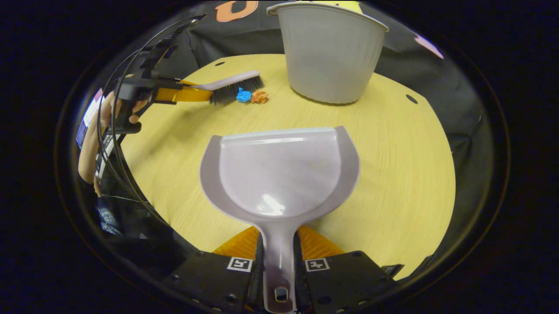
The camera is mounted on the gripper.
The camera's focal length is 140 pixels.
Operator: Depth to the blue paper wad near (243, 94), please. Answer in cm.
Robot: ~21.4 centimetres
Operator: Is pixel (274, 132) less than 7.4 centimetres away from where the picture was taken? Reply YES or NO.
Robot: NO
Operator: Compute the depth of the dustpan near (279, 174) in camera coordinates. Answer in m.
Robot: ~0.158 metres
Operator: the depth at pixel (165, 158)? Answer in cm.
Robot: ~20.0 centimetres
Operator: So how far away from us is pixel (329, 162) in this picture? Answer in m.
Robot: ~0.157 metres
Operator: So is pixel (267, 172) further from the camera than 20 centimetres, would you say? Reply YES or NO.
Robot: NO
